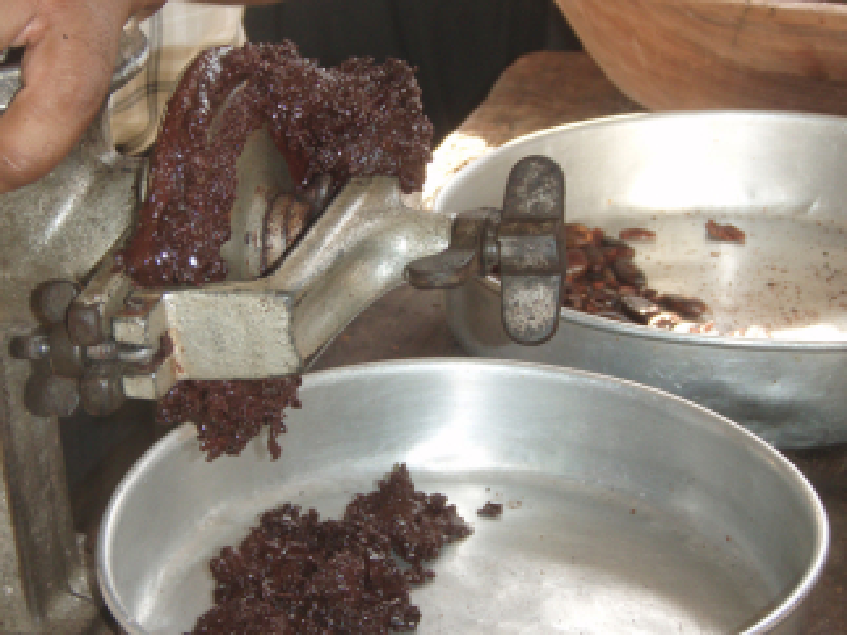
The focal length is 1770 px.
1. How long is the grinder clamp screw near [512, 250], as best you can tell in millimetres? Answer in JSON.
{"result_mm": 50}
